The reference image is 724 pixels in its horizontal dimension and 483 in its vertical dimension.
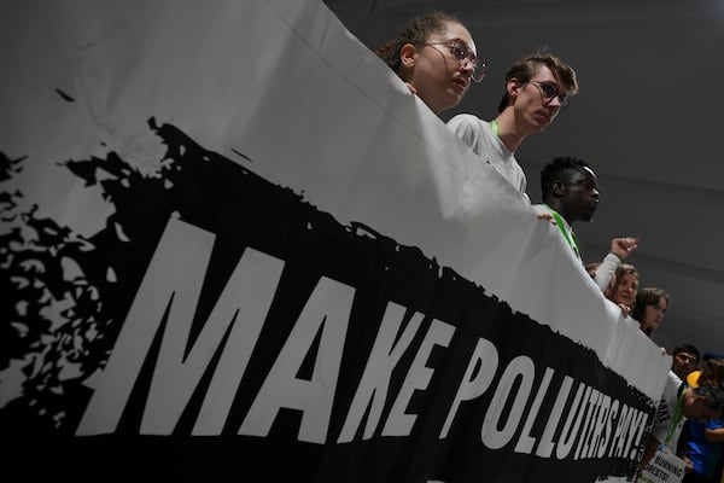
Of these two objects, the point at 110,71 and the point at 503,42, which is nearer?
the point at 110,71

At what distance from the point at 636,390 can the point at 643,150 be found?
3.50 m

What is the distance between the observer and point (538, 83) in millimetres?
1517

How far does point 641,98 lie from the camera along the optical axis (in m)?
4.20

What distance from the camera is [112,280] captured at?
0.46 meters

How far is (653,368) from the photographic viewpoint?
2229 mm

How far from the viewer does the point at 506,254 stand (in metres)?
1.03

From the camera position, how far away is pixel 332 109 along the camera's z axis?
0.64m

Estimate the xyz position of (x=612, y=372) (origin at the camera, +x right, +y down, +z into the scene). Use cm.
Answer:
(86, 45, 173)

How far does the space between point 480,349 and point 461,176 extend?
349 millimetres

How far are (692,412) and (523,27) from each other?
297 cm

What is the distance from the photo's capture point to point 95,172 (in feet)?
1.45

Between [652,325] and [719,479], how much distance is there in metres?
1.17

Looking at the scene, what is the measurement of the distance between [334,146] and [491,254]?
0.46 metres

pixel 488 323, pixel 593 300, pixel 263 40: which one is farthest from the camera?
pixel 593 300

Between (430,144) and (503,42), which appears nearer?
(430,144)

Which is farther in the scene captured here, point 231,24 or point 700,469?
point 700,469

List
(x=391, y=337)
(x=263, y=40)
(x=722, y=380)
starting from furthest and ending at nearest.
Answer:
(x=722, y=380), (x=391, y=337), (x=263, y=40)

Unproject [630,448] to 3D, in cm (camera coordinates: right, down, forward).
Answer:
(117, 90, 220)

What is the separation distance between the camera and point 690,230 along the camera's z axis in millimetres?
5574

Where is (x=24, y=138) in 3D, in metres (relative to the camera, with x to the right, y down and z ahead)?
(-0.27, -0.08, 0.40)

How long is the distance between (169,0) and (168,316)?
300mm

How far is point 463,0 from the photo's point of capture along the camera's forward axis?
392cm
